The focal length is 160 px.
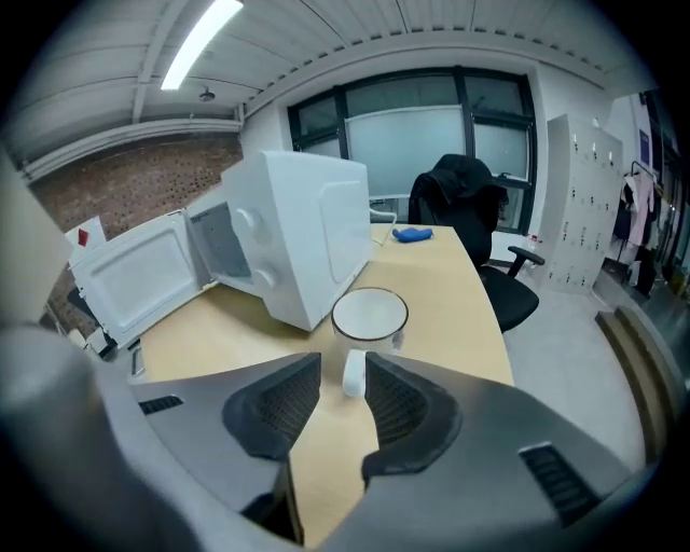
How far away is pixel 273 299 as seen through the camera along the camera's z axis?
9.15 inches

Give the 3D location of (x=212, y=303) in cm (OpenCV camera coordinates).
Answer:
(-34.7, 7.7, 36.3)

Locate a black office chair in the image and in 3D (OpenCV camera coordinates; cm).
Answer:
(463, 199), at (66.1, -41.3, 74.0)

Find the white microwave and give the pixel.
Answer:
(307, 232)

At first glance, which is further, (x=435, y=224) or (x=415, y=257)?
(x=435, y=224)

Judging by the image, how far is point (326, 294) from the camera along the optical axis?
0.257 meters

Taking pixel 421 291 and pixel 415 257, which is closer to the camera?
pixel 421 291

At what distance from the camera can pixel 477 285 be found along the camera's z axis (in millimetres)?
300

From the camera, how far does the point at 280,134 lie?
6.949 feet

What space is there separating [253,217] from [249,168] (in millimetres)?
54

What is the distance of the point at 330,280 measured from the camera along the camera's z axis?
0.264 m

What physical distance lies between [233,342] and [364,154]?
2.733 metres

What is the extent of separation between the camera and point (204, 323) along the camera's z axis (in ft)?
0.965

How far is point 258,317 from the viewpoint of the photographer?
302mm

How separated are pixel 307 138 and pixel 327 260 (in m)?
3.073

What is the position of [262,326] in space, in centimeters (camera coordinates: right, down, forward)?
(-15.1, 9.6, 27.9)

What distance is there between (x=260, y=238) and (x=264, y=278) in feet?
0.168

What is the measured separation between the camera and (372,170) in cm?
220.8

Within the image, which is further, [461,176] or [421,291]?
[461,176]

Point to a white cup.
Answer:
[369,314]
